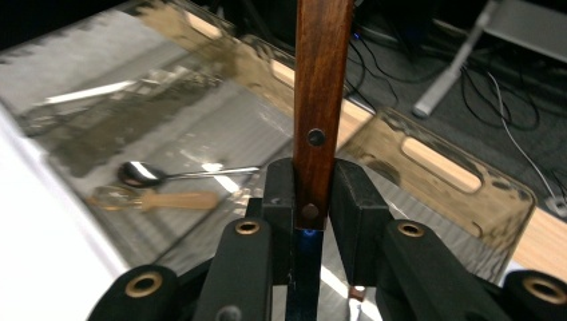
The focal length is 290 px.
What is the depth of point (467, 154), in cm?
27.4
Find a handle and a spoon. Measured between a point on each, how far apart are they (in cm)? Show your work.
Handle: at (195, 199), depth ~ 31.0 cm
Spoon: at (112, 197), depth ~ 31.4 cm
Difference across the image ~ 9.1 cm
Depth difference = 31.4 - 31.0 = 0.4 cm
Distance = sqrt(difference across the image**2 + depth difference**2) = sqrt(9.1**2 + 0.4**2) = 9.1 cm
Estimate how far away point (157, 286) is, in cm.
5.4
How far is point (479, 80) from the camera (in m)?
1.493
